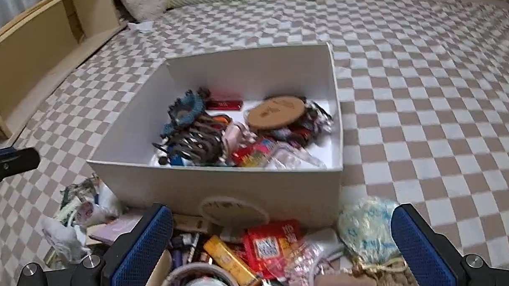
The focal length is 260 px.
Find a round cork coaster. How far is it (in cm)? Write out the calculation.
Position in the image: (275, 113)
Edges: (246, 117), (305, 108)
Size in pixels = sqrt((305 - 246)^2 + (117 - 108)^2) = 60 px
Physical size ≈ 9.7 cm
Distance = focal length * physical size / size in pixels = 260 * 9.7 / 60 = 42.0 cm
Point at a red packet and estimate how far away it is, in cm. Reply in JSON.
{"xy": [268, 243], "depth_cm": 27.0}
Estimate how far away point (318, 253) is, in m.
0.258
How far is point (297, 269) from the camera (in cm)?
24.7
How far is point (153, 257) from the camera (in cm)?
8.4
